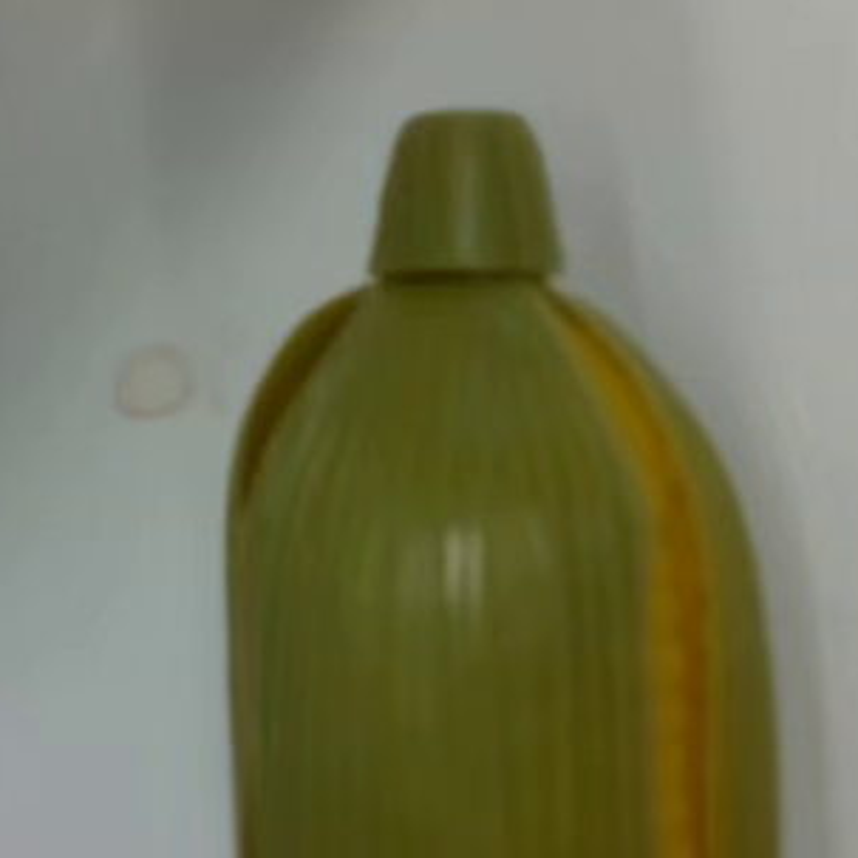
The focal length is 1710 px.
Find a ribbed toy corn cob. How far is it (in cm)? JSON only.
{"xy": [496, 777], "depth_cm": 13.4}
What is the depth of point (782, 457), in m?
0.173
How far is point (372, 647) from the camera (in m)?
0.136
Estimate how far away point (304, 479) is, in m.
0.142
